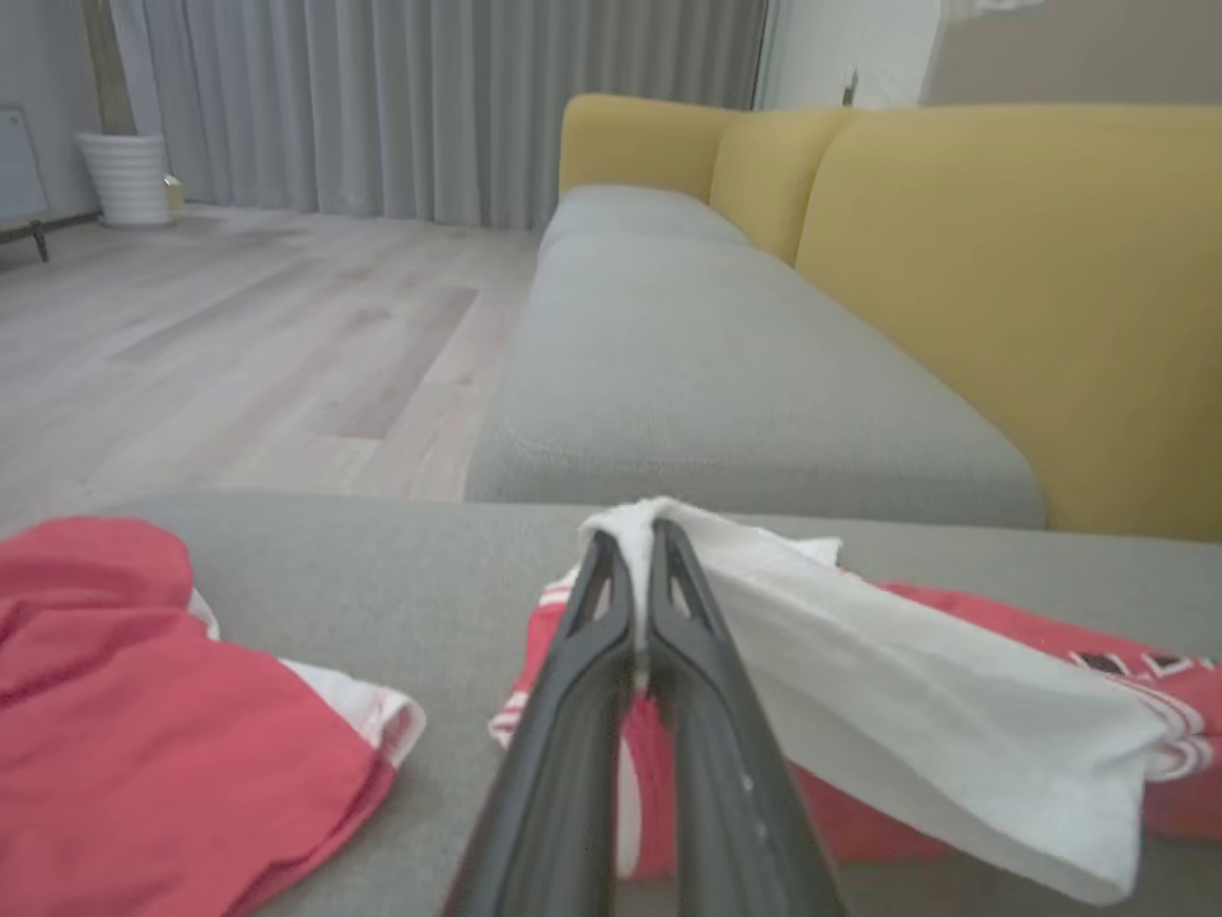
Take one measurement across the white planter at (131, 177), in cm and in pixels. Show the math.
Real size ≈ 27.4 cm
Edge pixels: (94, 182), (164, 174)
Size in pixels = √((164 - 94)² + (182 - 174)²) = 70 px
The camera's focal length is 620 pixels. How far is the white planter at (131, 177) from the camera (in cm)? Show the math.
Depth = focal length · real size / size in pixels = 620 · 27.4 / 70 = 242.7 cm
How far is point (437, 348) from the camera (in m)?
1.684
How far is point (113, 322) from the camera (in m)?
1.620
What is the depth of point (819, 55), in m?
2.257
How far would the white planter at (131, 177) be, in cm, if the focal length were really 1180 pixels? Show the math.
Depth = focal length · real size / size in pixels = 1180 · 27.4 / 70 = 461.9 cm
